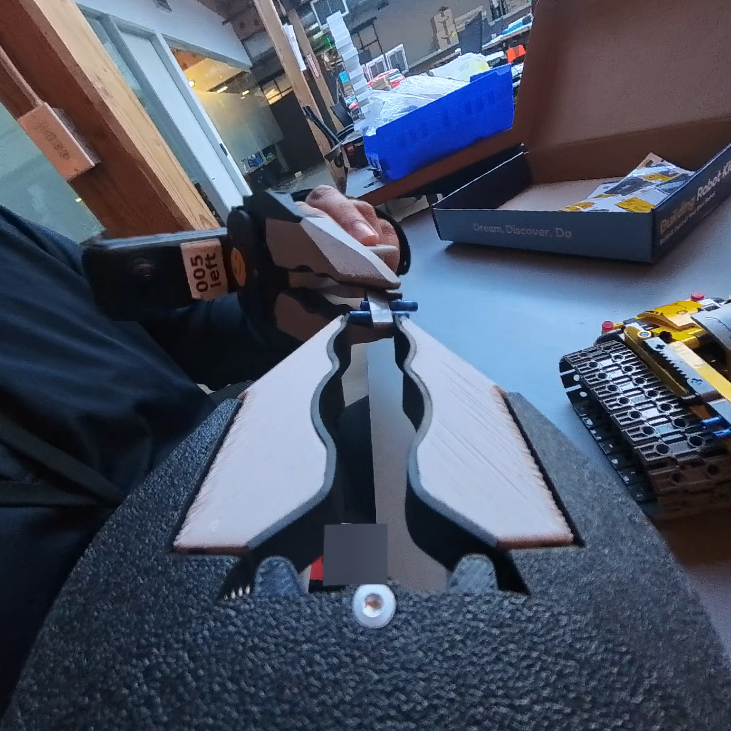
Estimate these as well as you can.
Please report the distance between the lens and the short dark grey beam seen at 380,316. 0.147 m
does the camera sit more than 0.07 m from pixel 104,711 no
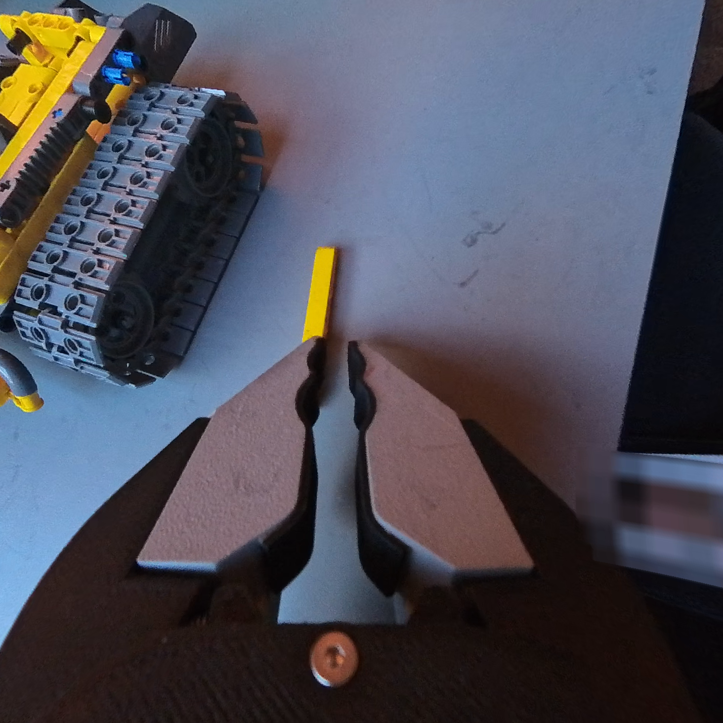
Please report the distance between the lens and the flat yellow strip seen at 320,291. 0.166 m
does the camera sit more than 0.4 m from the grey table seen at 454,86 no
